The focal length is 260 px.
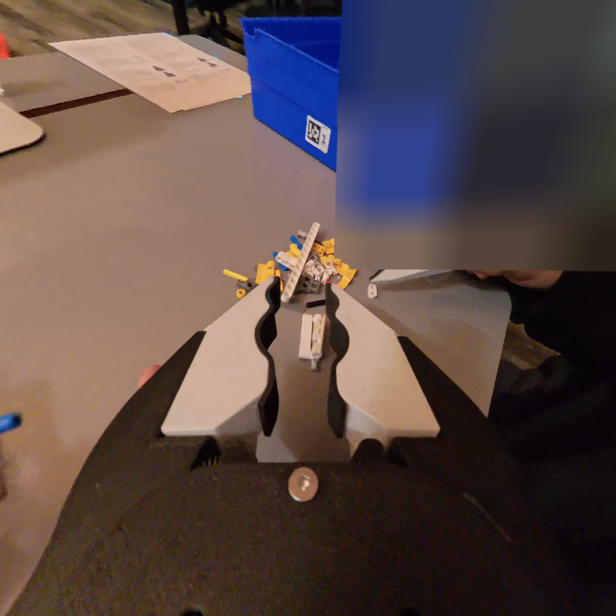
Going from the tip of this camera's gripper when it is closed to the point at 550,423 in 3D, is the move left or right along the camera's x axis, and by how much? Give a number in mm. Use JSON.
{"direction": "right", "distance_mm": 208}

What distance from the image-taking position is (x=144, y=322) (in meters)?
0.197

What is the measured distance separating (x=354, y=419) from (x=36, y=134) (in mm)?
446

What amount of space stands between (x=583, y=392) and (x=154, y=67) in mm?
726

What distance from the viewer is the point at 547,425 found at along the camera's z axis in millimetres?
221

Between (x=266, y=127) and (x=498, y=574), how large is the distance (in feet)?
1.562

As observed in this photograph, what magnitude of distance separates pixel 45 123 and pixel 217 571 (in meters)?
0.481

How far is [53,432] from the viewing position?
5.99 inches

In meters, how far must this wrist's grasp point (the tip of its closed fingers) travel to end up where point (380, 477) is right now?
0.113

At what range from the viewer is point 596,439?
0.647 ft

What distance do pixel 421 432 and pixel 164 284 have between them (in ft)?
0.722

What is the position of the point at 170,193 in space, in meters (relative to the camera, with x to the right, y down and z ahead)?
(-0.148, -0.123, 0.278)

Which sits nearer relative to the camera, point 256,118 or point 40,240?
point 40,240

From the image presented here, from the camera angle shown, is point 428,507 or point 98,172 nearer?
point 428,507

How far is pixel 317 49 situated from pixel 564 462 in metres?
0.595

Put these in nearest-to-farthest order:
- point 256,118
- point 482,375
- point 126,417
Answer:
1. point 126,417
2. point 482,375
3. point 256,118

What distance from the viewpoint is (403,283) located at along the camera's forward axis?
0.260m

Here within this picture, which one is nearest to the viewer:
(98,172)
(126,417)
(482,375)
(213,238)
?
(126,417)

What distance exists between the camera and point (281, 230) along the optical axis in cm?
27.5

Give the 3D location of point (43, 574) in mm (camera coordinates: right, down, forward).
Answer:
(-43, 43, 42)

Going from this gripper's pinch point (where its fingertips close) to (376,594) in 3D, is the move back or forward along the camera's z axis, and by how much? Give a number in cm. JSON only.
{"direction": "back", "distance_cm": 11.5}

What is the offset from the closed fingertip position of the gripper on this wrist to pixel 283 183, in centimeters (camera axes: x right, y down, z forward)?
(-3.1, -13.9, 16.7)

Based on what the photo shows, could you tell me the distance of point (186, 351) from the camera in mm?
87

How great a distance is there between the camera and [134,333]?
0.627ft

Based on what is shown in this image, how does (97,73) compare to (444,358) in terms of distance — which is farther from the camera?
(97,73)

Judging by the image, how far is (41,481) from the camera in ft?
0.459

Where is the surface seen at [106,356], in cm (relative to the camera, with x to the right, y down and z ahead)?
(-14.0, 3.4, 17.9)
